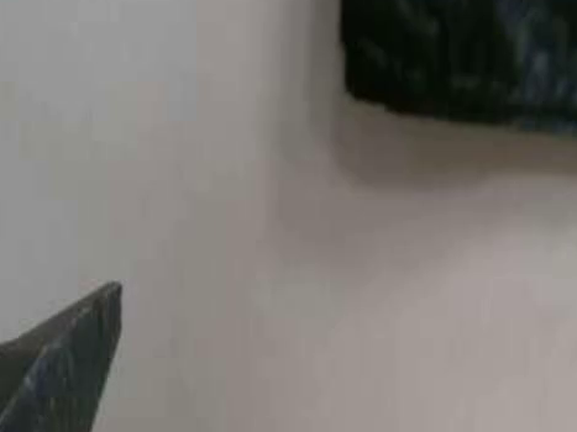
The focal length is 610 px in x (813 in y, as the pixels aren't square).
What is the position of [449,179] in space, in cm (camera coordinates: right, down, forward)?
(11.7, -1.9, 43.6)

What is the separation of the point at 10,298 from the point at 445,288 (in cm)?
33.8

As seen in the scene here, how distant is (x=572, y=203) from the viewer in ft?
1.41

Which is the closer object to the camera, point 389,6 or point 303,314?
point 389,6

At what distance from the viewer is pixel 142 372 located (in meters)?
0.48

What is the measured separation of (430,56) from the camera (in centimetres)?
36.7

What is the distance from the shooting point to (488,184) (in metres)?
0.43

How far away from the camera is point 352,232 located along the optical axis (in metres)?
0.45

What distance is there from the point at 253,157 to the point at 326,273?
3.32 inches

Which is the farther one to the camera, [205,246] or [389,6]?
[205,246]

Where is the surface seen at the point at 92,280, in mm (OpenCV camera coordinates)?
(-151, 39, 472)

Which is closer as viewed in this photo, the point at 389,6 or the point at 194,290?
the point at 389,6

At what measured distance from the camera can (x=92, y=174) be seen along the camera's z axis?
0.46 metres

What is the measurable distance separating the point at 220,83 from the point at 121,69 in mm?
71

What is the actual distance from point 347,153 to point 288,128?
0.04 m

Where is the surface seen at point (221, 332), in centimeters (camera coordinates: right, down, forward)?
(-5.2, 6.9, 46.9)

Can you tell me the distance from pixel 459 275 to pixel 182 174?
0.700ft

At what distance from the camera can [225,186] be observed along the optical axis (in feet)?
1.48

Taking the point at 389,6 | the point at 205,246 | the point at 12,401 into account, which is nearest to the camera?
the point at 12,401

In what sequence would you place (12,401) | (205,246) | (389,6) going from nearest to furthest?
(12,401) < (389,6) < (205,246)

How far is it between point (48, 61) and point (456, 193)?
0.990ft

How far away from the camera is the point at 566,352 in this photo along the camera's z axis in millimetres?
449

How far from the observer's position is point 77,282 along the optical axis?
473 millimetres
